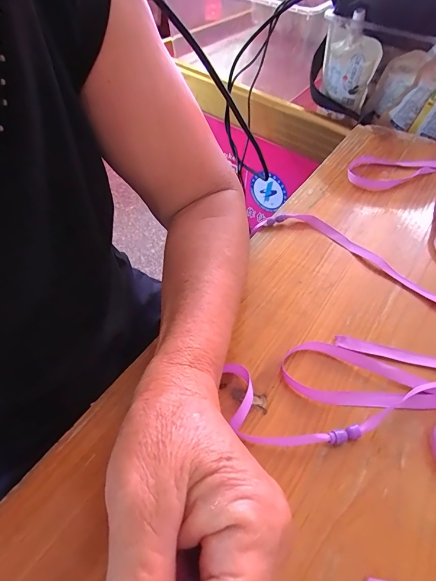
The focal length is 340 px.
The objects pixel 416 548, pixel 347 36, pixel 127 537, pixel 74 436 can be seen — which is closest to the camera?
pixel 127 537

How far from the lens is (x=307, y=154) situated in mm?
582

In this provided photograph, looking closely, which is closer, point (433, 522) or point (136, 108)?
point (433, 522)

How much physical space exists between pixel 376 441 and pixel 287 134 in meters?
0.530

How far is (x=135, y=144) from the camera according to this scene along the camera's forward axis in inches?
9.90

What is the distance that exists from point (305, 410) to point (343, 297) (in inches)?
4.25

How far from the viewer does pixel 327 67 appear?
0.544m

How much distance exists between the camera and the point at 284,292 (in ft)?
0.983

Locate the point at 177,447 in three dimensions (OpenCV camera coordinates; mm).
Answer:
(-15, 57, 123)

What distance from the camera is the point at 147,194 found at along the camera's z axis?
0.972ft

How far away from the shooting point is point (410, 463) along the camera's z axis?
215 millimetres

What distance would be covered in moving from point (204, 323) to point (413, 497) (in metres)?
0.163

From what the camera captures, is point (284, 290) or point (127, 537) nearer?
point (127, 537)

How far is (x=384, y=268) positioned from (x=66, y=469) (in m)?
0.300

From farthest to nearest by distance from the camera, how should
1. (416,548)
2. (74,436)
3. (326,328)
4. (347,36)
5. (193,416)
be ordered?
(347,36) → (326,328) → (74,436) → (416,548) → (193,416)

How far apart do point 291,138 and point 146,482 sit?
23.65 inches

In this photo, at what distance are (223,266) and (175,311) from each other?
5.3 centimetres

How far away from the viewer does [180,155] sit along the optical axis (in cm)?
26.4

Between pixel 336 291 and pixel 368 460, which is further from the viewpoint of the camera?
pixel 336 291

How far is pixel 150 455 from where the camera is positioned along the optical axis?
0.122 m

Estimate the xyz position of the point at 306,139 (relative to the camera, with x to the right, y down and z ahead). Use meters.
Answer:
(0.149, -0.254, 0.575)

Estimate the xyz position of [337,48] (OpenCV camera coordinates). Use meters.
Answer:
(0.182, -0.369, 0.521)

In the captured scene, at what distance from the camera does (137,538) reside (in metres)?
0.107
